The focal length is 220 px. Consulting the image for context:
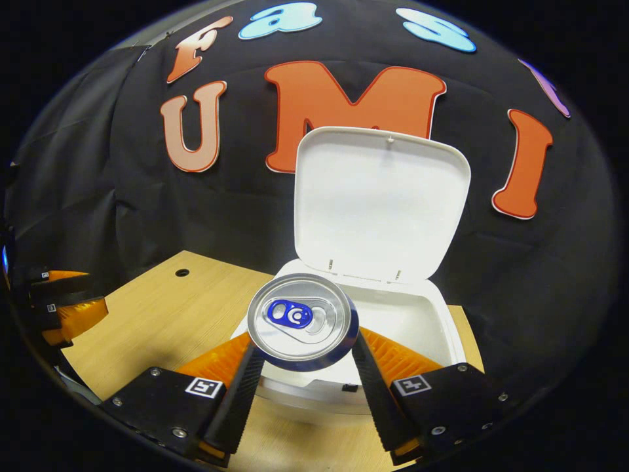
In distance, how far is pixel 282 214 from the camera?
1.652 feet

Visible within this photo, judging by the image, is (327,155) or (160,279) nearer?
(327,155)

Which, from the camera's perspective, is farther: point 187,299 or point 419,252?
point 187,299

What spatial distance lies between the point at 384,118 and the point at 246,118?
288 mm

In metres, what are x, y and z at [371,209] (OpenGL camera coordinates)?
(0.062, 0.033, -0.224)

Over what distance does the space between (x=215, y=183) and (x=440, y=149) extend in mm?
516

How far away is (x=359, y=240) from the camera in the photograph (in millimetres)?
245

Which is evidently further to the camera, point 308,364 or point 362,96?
point 362,96

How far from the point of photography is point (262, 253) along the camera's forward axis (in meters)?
0.608

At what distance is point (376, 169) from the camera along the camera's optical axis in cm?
20.0

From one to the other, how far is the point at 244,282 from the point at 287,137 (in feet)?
1.642

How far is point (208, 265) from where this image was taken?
2.300 feet

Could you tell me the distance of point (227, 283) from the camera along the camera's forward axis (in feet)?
2.039

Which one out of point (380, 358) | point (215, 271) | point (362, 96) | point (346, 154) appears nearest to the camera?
point (380, 358)

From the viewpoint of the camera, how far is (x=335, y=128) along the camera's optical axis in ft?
0.603

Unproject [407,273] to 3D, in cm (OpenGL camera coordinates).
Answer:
(11.7, -5.1, -24.0)

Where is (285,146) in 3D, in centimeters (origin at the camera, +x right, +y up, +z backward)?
(-5.8, 21.0, -39.5)

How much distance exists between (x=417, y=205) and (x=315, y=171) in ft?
0.386

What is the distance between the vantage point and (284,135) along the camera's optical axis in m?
0.381

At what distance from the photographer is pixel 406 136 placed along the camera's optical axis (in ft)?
0.555

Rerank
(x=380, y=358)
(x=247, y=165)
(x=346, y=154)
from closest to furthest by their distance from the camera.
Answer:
(x=380, y=358) < (x=346, y=154) < (x=247, y=165)

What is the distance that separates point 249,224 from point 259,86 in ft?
1.324

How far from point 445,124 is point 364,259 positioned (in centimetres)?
33.0
